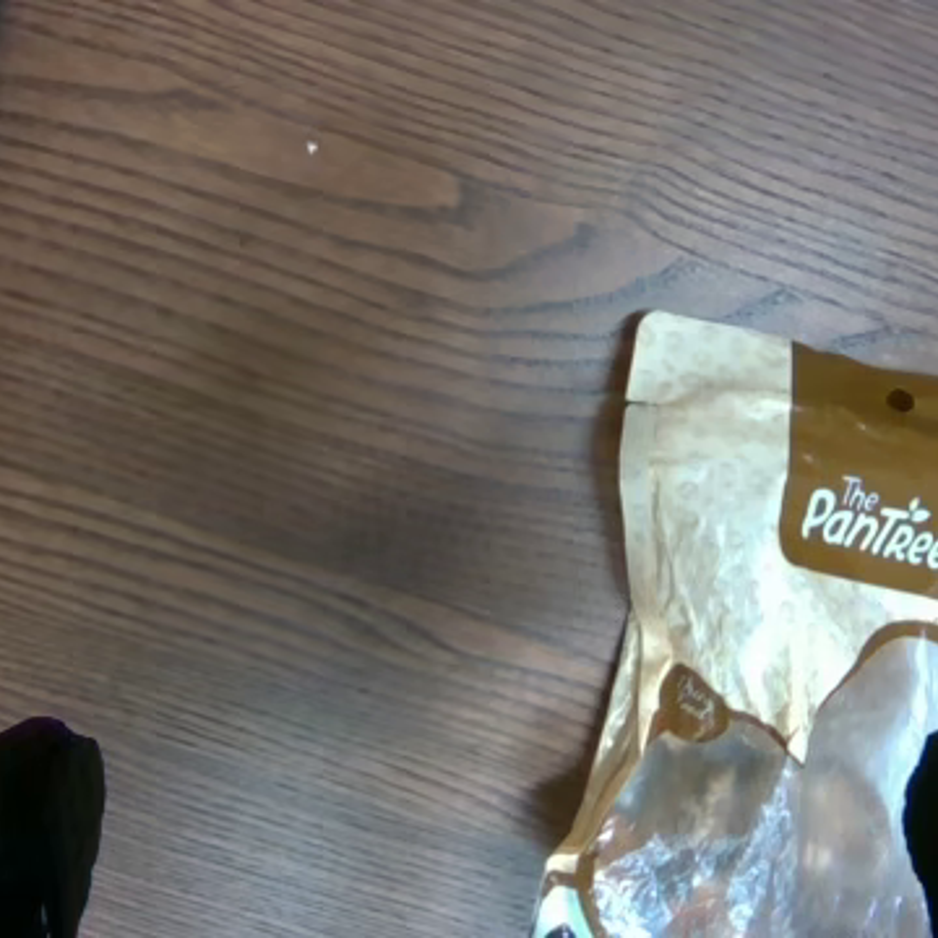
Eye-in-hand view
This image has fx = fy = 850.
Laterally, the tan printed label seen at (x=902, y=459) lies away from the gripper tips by 11.1 centimeters right.
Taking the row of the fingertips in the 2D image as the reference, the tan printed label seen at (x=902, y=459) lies above it.
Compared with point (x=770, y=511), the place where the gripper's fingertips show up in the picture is lower.
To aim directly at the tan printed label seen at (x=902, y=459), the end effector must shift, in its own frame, down.
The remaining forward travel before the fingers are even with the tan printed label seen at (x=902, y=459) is 13.6 centimeters.
